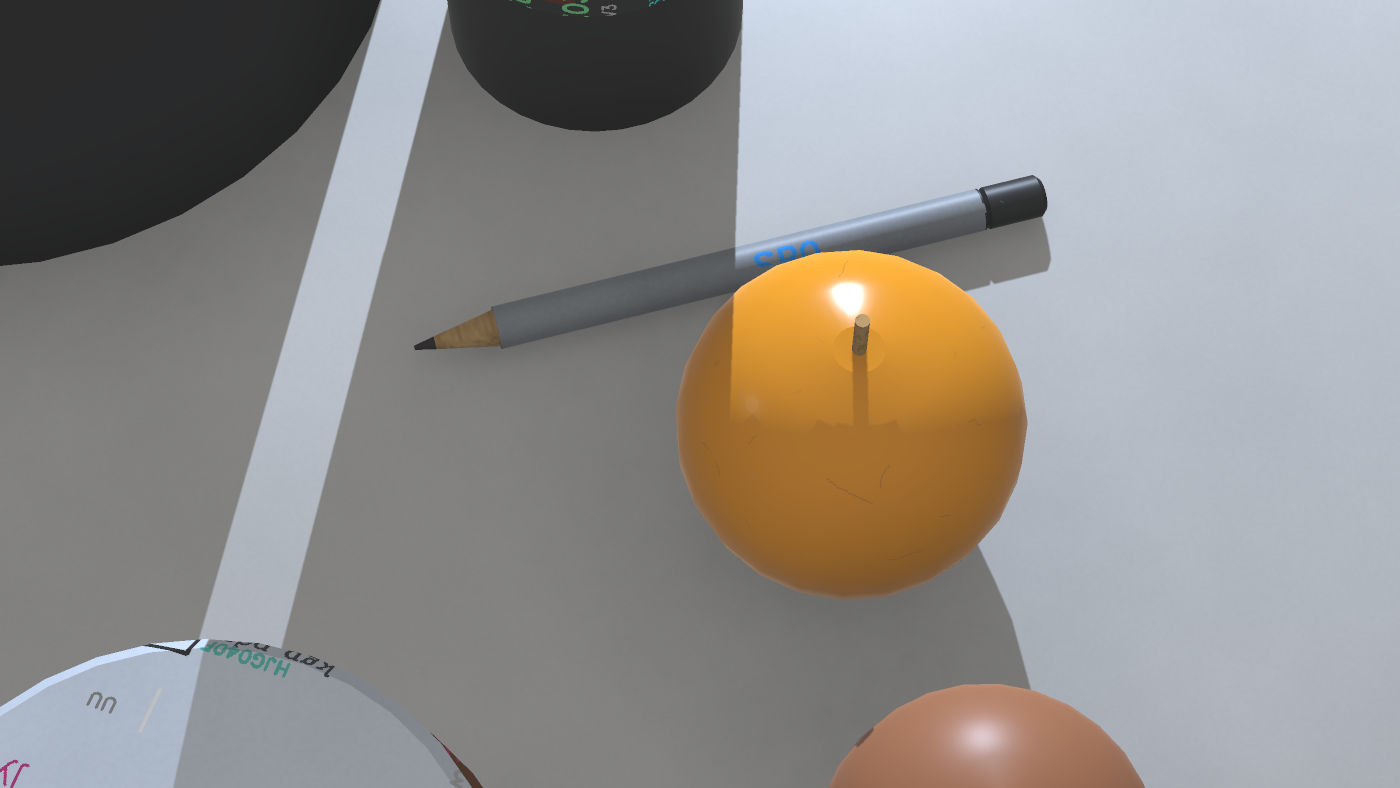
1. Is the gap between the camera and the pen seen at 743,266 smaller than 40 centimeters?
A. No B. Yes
A
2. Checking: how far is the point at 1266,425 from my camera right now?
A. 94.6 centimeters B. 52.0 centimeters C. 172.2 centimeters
B
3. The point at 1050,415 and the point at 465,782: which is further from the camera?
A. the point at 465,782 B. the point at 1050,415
B
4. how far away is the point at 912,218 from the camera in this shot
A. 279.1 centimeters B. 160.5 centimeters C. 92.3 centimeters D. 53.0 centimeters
D
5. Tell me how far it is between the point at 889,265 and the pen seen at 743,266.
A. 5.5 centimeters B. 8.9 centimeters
A
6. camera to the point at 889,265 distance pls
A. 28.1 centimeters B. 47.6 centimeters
B
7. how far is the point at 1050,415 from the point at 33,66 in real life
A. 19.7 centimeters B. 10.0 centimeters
A
